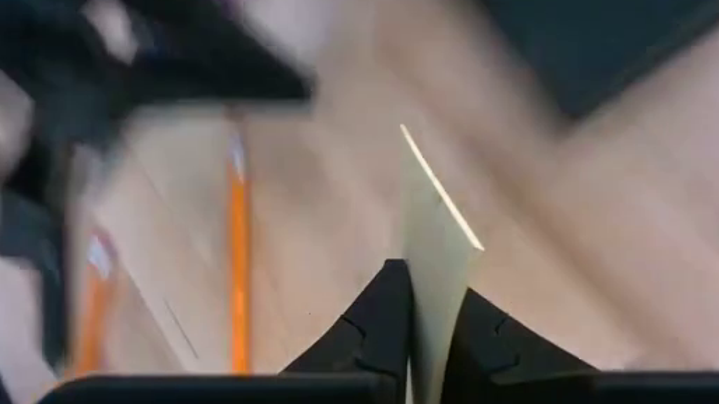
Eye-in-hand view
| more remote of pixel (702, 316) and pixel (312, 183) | pixel (312, 183) |
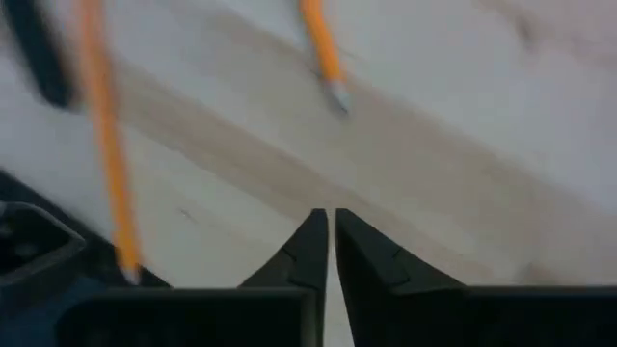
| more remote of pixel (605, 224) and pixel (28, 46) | pixel (28, 46) |
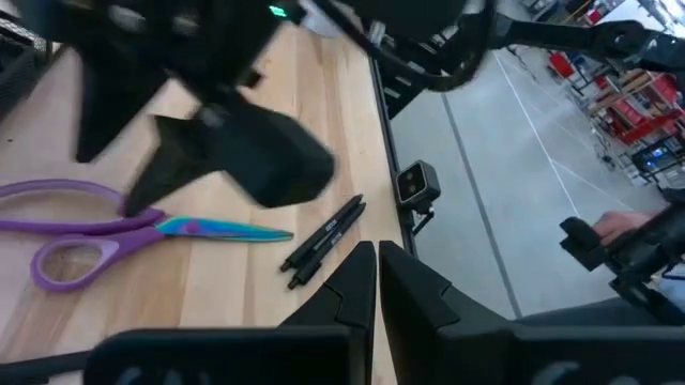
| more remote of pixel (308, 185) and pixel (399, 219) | pixel (399, 219) |
